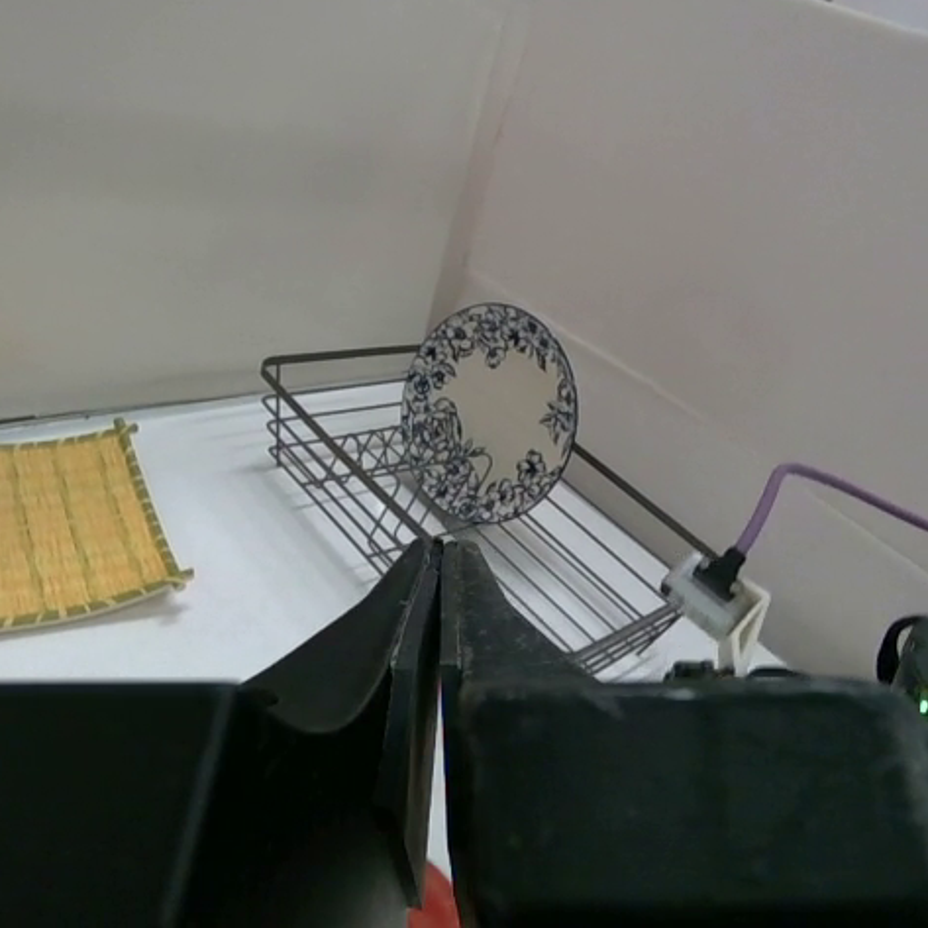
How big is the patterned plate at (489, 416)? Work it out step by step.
True size ≈ 20.9 cm
Edges: (489, 305), (489, 520)
Size in the image = 520 - 305 = 215 px
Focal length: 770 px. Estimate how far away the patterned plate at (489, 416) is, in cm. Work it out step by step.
Depth = focal length · true size / size in the image = 770 · 20.9 / 215 = 74.9 cm
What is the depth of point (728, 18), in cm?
72.5
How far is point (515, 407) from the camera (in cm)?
73.7
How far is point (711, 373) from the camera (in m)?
0.828
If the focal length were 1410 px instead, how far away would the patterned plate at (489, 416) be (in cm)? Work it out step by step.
Depth = focal length · true size / size in the image = 1410 · 20.9 / 215 = 137.1 cm
